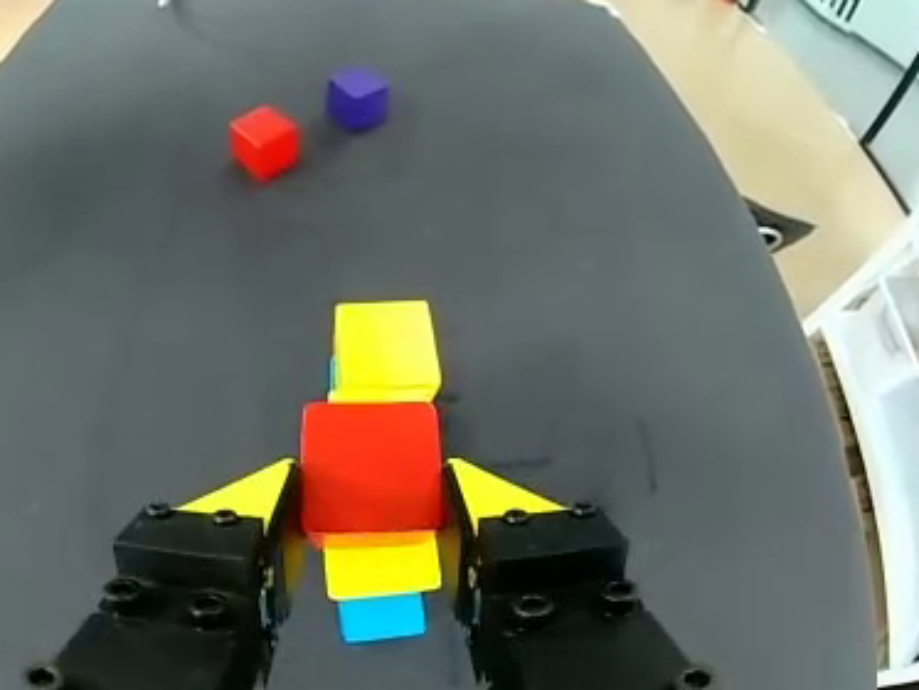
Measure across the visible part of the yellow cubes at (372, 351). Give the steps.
Real span ≈ 3.2 cm
Edges: (333, 351), (437, 351)
Apparent span = 437 - 333 = 104 px
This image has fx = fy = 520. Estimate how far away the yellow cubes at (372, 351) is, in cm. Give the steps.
Distance from the camera = focal length × real span / apparent span = 520 × 3.2 / 104 = 16.0 cm
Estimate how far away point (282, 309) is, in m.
0.26
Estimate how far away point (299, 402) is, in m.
0.23
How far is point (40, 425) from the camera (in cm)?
20.7
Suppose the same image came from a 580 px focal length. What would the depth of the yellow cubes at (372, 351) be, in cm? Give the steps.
Distance from the camera = focal length × real span / apparent span = 580 × 3.2 / 104 = 17.8 cm
